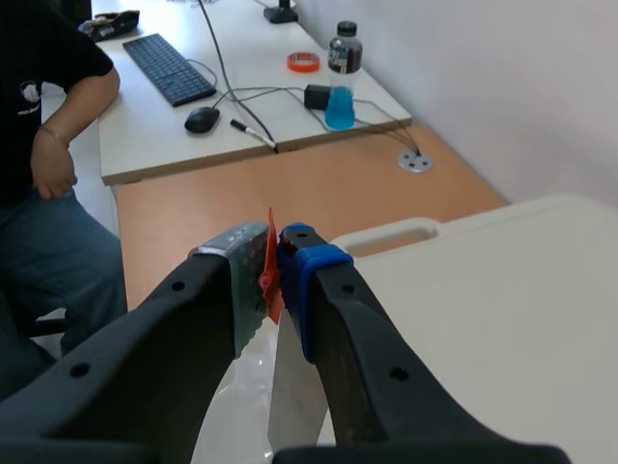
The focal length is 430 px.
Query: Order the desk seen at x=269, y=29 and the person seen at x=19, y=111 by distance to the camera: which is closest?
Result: the person
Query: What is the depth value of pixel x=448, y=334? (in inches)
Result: 14.3in
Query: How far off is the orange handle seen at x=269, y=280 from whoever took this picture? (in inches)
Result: 4.8in
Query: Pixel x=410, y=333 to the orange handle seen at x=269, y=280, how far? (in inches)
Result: 10.7in
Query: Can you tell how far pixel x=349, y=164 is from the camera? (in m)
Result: 0.880m
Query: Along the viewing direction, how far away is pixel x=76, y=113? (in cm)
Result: 92.0cm
